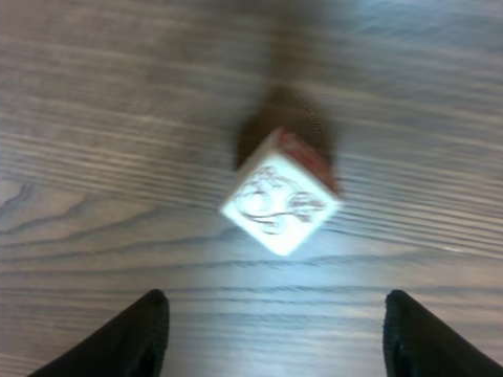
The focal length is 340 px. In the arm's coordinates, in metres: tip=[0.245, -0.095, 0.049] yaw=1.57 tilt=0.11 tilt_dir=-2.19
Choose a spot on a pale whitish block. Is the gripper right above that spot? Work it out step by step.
Pale whitish block: at (283, 200)
Spot straight below the gripper: (276, 252)
Error right in the picture ≈ 0.002 m
Error up in the picture ≈ 0.021 m
Picture right, in the arm's axes = (cos(yaw), sin(yaw)) = (cos(1.57), sin(1.57)) = (0.001, 1.000)
Picture up, in the arm's axes = (-sin(yaw), cos(yaw)) = (-1.000, 0.001)
Move = error right × picture right + error up × picture up = 0.002 × (0.001, 1.000) + 0.021 × (-1.000, 0.001) = (-0.021, 0.002) m
Target = tip + move = (0.245, -0.095) + (-0.021, 0.002) = (0.224, -0.093) m
Length of the move = √((-0.021)² + 0.002²) = 0.021 m
Lined up (within 0.02 m)? 0.021 ≥ 0.02, so no
